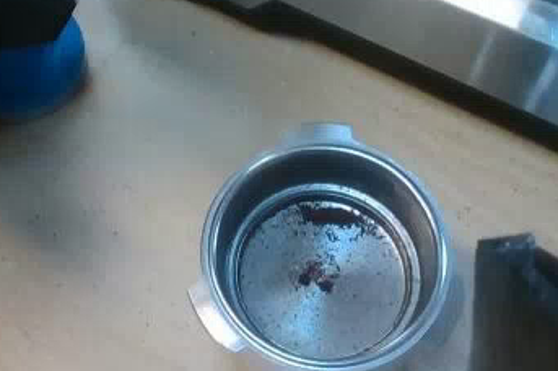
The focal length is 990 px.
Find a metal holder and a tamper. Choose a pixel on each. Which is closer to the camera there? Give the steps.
Metal holder: at (324, 256), depth ≈ 25.9 cm
Tamper: at (20, 61), depth ≈ 33.3 cm
Compare the depths: 25.9 < 33.3
Closer to the camera: metal holder
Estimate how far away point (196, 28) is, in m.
0.367
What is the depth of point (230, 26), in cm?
36.6
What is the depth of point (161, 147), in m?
0.338
